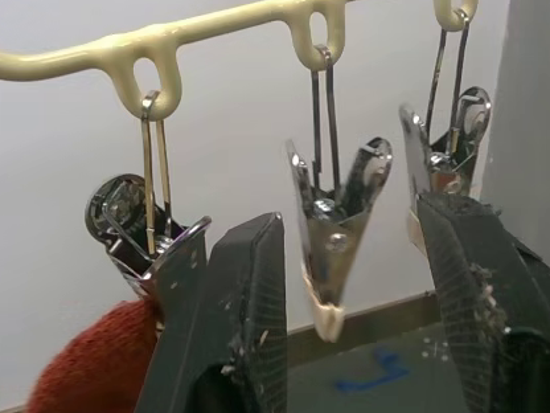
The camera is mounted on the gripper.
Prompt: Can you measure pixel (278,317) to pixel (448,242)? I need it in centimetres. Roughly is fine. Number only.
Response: 3

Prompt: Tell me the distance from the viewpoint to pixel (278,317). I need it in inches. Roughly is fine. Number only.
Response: 4

